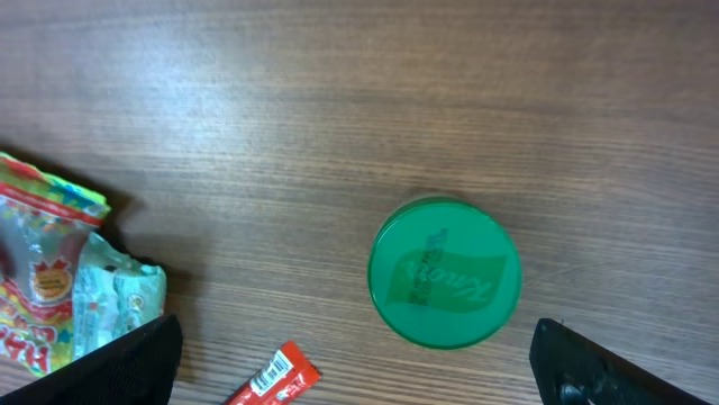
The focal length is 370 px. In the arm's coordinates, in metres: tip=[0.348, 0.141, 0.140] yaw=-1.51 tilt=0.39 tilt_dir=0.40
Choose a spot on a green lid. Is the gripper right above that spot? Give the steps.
Green lid: at (445, 269)
Spot straight below the gripper: (377, 272)
Offset right in the picture ~ 0.029 m
Offset up in the picture ~ 0.003 m
Picture right, in the arm's axes = (cos(yaw), sin(yaw)) = (cos(-1.51), sin(-1.51)) = (0.061, -0.998)
Picture up, in the arm's axes = (-sin(yaw), cos(yaw)) = (0.998, 0.061)
Move = offset right * picture right + offset up * picture up = 0.029 * (0.061, -0.998) + 0.003 * (0.998, 0.061) = (0.005, -0.029) m
New position = tip + move = (0.348, 0.141) + (0.005, -0.029) = (0.353, 0.112) m
Length of the move = sqrt(0.005**2 + (-0.029)**2) = 0.029 m
Lined up (within 0.02 m)? 0.029 >= 0.02, so no
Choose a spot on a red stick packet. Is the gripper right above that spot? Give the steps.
Red stick packet: at (285, 378)
Spot straight below the gripper: (377, 272)
Offset right in the picture ~ -0.071 m
Offset up in the picture ~ -0.101 m
Picture right, in the arm's axes = (cos(yaw), sin(yaw)) = (cos(-1.51), sin(-1.51)) = (0.061, -0.998)
Picture up, in the arm's axes = (-sin(yaw), cos(yaw)) = (0.998, 0.061)
Move = offset right * picture right + offset up * picture up = -0.071 * (0.061, -0.998) + (-0.101) * (0.998, 0.061) = (-0.105, 0.065) m
New position = tip + move = (0.348, 0.141) + (-0.105, 0.065) = (0.243, 0.206) m
Length of the move = sqrt((-0.105)**2 + 0.065**2) = 0.123 m
Lined up (within 0.02 m)? 0.123 >= 0.02, so no
